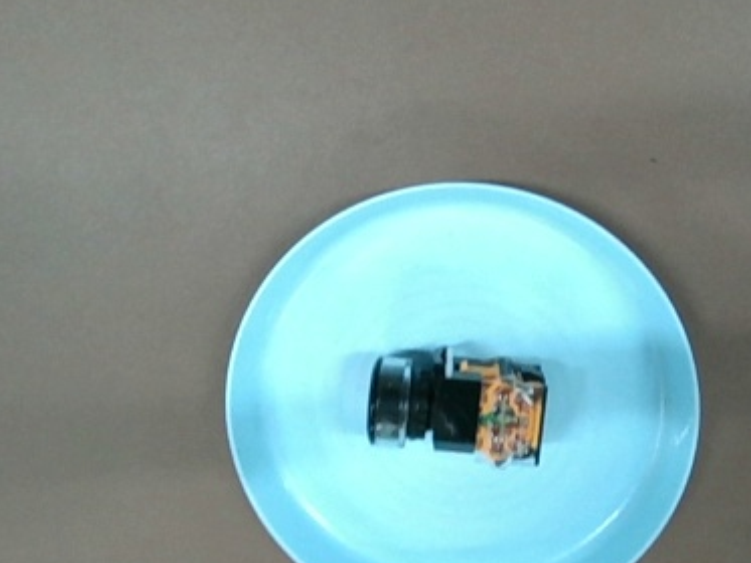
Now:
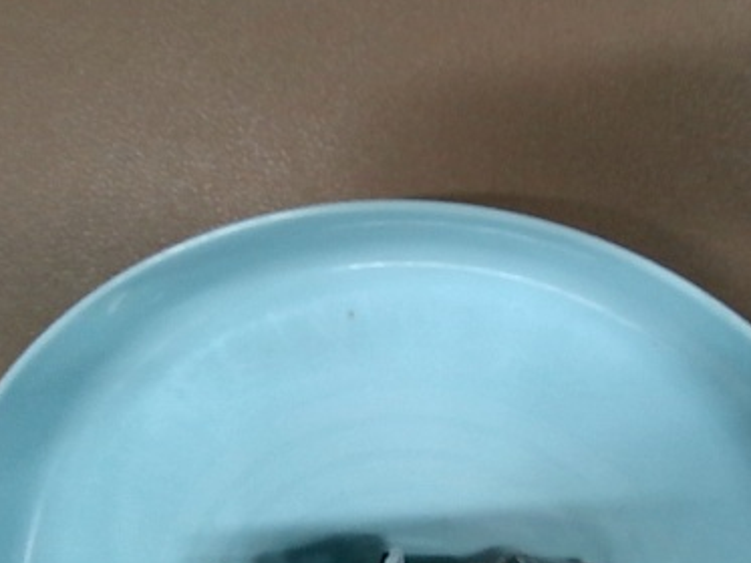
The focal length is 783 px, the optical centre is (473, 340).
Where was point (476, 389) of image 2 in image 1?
[498, 275]
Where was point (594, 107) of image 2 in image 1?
[561, 143]
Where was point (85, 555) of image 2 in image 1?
[297, 355]
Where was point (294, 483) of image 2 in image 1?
[406, 320]
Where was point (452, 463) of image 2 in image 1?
[485, 312]
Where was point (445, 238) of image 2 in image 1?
[489, 203]
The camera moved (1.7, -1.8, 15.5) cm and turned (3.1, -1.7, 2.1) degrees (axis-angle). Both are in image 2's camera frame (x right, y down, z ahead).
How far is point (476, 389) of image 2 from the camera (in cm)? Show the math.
In image 1: (498, 275)
Lens distortion: small
With the camera's turn undone = (498, 275) rotated by (-3.1, 1.7, -2.1) degrees = (520, 316)
Shift in y = 316 - 389 = -73 px
Pixels from centre = 316 - 340 = -24 px
Depth = (focal length * move down - pixels from centre * move ahead) / shift = (783 * (-1.8) - (-24) * 15.5) / (-73) = (-1409.4 - (-372)) / (-73) = -1037.4 / (-73) = 14.2 cm
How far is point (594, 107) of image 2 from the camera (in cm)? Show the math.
In image 1: (561, 143)
Lens distortion: small
With the camera's turn undone = (561, 143) rotated by (-3.1, 1.7, -2.1) degrees = (577, 183)
Shift in y = 183 - 107 = 76 px
Pixels from centre = 183 - 340 = -157 px
Depth = (focal length * move down - pixels from centre * move ahead) / shift = (783 * (-1.8) - (-157) * 15.5) / 76 = (-1409.4 - (-2433.5)) / 76 = 1024.1 / 76 = 13.5 cm
